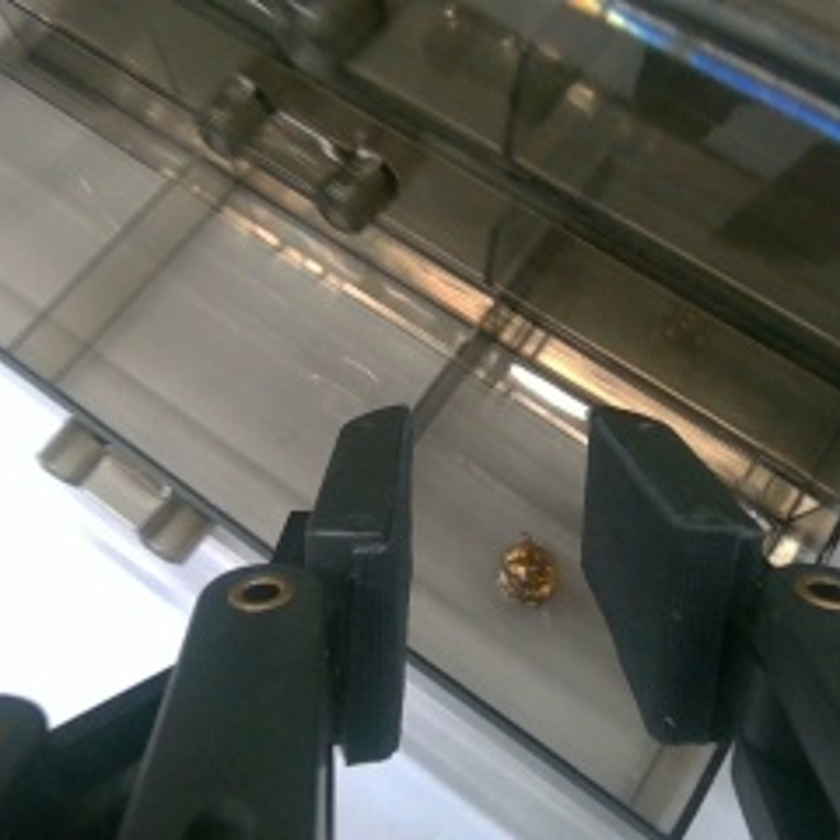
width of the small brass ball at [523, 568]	1.3 centimetres
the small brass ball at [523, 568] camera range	14.9 centimetres
